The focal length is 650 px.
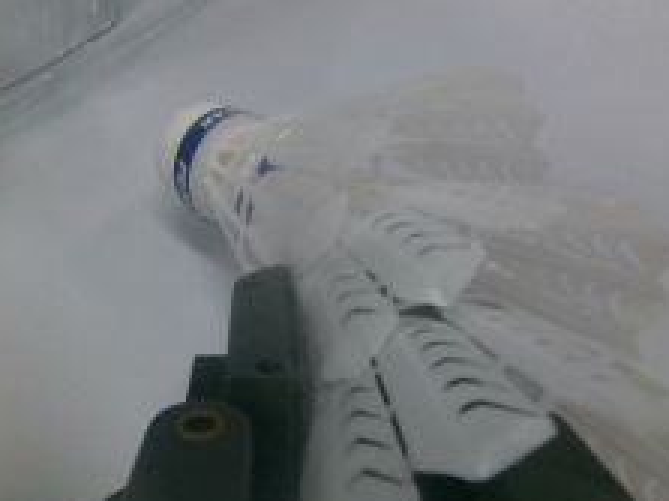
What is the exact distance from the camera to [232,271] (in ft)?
0.482

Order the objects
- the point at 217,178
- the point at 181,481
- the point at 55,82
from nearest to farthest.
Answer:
the point at 181,481
the point at 217,178
the point at 55,82

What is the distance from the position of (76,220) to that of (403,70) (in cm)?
9.7

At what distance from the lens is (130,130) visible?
0.180 m

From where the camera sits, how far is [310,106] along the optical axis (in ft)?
0.589

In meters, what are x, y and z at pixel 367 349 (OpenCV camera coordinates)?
(0.004, 0.012, 0.083)

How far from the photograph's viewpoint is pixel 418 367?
77mm

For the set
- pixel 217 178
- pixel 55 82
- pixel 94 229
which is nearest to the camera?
pixel 217 178

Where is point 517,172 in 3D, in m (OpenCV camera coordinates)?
(0.041, -0.018, 0.155)

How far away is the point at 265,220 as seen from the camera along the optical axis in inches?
4.63

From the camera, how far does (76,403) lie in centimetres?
12.9

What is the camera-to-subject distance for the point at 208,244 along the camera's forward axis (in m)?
0.152

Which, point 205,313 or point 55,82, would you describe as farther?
point 55,82

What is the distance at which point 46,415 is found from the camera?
0.127 meters

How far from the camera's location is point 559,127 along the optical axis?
167mm

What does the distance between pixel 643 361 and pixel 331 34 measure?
127 millimetres

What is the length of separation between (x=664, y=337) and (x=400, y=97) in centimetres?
8.8

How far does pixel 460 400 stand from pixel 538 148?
0.105m

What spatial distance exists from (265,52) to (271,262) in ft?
0.353

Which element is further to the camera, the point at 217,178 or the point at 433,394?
the point at 217,178

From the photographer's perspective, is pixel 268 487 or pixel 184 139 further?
pixel 184 139

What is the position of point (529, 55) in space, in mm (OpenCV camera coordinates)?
(52, -52, 185)

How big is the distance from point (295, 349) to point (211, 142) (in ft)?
0.232
